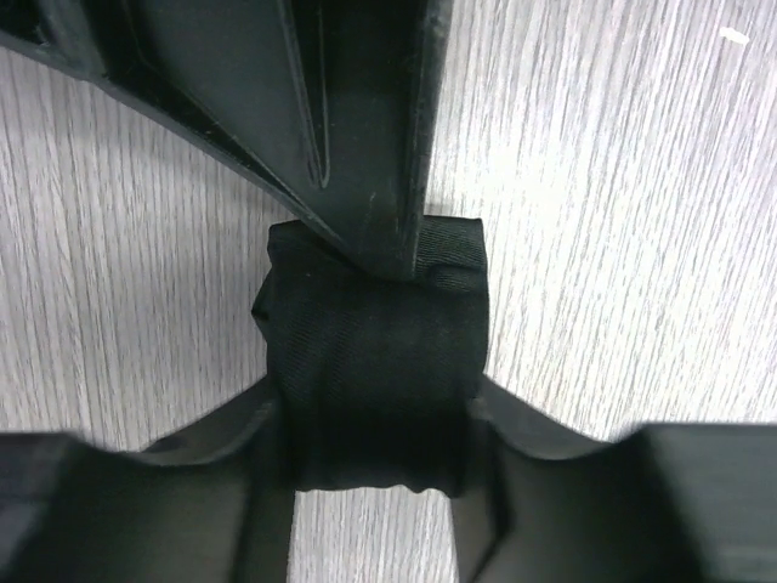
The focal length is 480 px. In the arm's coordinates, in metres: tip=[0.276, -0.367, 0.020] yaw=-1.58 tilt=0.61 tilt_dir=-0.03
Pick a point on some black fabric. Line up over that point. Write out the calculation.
Black fabric: at (376, 361)
Where the gripper would land: (378, 352)
Offset right in the image ~ -0.001 m
Offset up in the image ~ 0.013 m
Image right, in the arm's axes = (cos(yaw), sin(yaw)) = (cos(-1.58), sin(-1.58)) = (-0.009, -1.000)
Image up, in the arm's axes = (-sin(yaw), cos(yaw)) = (1.000, -0.009)
Move = offset right * image right + offset up * image up = -0.001 * (-0.009, -1.000) + 0.013 * (1.000, -0.009) = (0.013, 0.001) m
Target = tip + move = (0.276, -0.367) + (0.013, 0.001) = (0.289, -0.366) m
Length of the move = sqrt(0.013**2 + 0.001**2) = 0.013 m
Lined up to begin with (within 0.02 m)? 0.013 < 0.02, so yes
